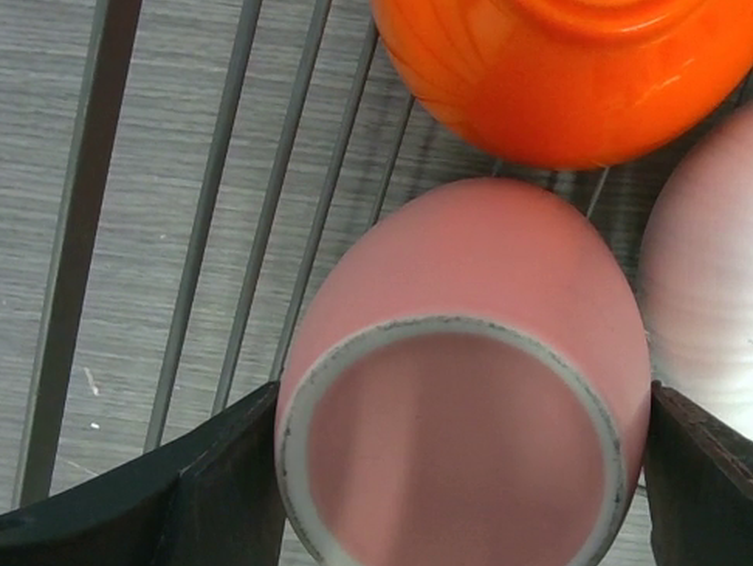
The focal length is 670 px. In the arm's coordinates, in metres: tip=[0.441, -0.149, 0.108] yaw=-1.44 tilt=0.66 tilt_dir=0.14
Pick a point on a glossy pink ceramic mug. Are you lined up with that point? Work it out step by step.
Glossy pink ceramic mug: at (465, 403)
Spot straight below the gripper: (463, 403)
Error right in the image ≈ 0.002 m
Error up in the image ≈ 0.014 m
Image right, in the arm's axes = (cos(yaw), sin(yaw)) = (cos(-1.44), sin(-1.44)) = (0.130, -0.991)
Image up, in the arm's axes = (-sin(yaw), cos(yaw)) = (0.991, 0.130)
Move = error right × image right + error up × image up = 0.002 × (0.130, -0.991) + 0.014 × (0.991, 0.130) = (0.014, 0.000) m
Goal = tip + move = (0.441, -0.149) + (0.014, 0.000) = (0.455, -0.149) m
Length of the move = √(0.014² + 0.000²) = 0.014 m
Lined up (within 0.02 m)? 0.014 < 0.02, so yes
